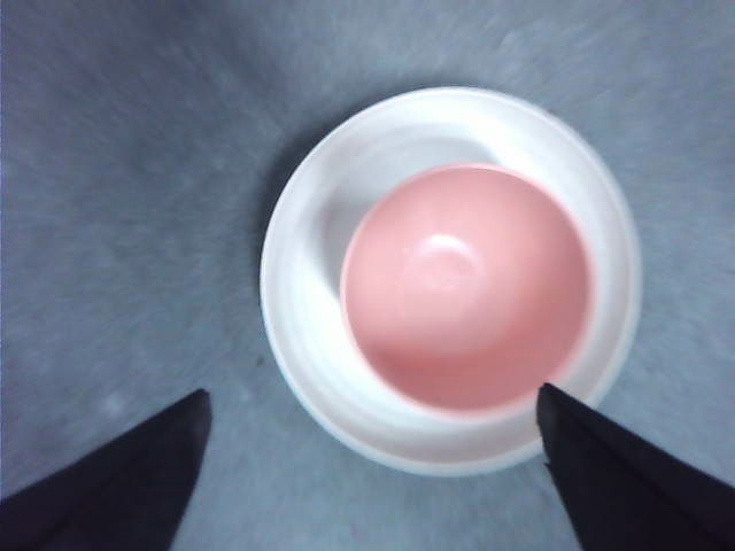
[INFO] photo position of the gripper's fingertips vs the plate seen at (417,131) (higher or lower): Lower
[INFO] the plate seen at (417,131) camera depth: 28 cm
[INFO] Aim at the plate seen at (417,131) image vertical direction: Up
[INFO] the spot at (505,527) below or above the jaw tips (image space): Below
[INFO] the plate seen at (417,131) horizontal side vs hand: Right
